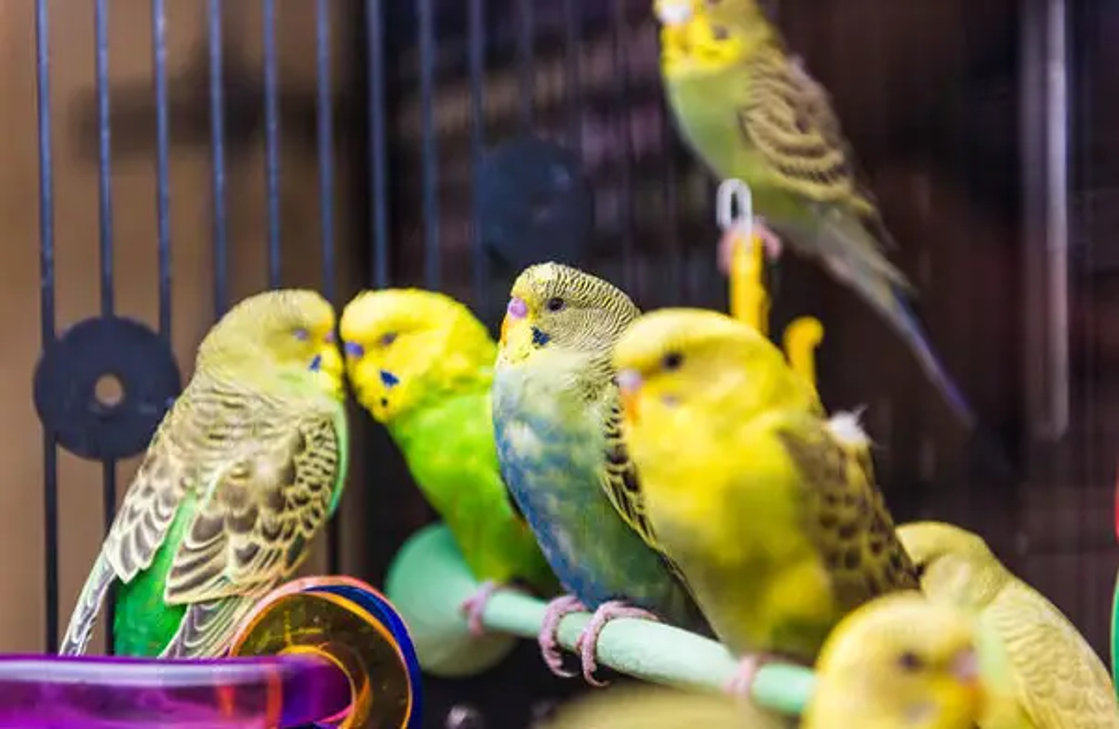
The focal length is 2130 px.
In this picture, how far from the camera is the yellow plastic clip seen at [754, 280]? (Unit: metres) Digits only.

0.669

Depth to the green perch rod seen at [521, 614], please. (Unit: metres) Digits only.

0.698

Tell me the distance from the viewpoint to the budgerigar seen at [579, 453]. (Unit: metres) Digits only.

0.598

